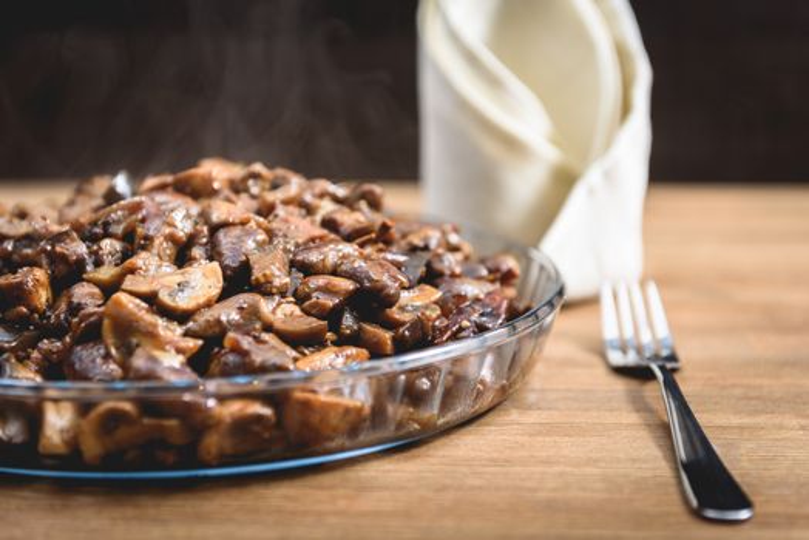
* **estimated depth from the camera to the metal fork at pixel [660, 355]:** 49.6cm
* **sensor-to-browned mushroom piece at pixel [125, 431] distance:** 38.5cm
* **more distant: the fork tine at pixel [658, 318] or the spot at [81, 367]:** the fork tine at pixel [658, 318]
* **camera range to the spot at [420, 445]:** 42.6cm
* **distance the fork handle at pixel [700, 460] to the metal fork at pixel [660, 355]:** 9.4cm
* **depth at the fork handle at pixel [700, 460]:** 40.6cm
